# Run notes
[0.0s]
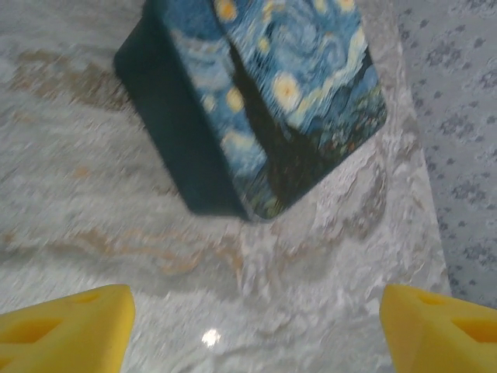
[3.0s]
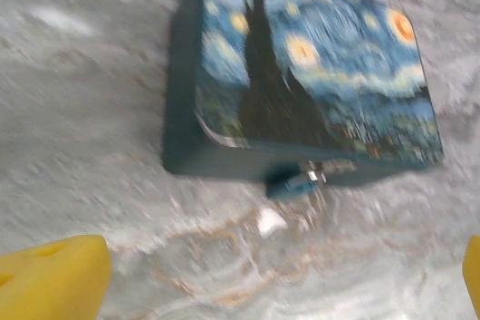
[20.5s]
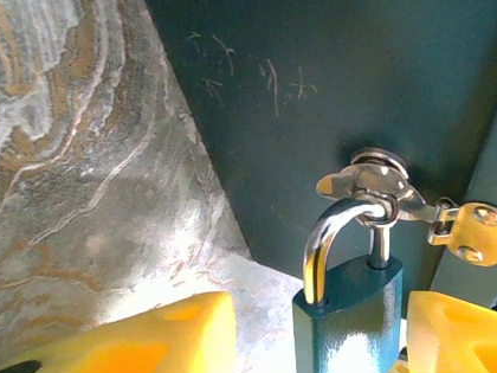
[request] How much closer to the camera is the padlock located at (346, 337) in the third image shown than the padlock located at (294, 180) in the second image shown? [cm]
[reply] 14.0 cm
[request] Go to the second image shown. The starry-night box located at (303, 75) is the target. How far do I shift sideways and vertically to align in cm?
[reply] Right by 1.3 cm / up by 0.8 cm
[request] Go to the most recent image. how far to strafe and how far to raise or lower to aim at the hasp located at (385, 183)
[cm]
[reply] Right by 1.2 cm / up by 3.0 cm
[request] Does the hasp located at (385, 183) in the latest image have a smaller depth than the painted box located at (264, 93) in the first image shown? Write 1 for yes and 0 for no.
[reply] 1
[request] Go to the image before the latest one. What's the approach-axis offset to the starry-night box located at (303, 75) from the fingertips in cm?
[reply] 12.1 cm
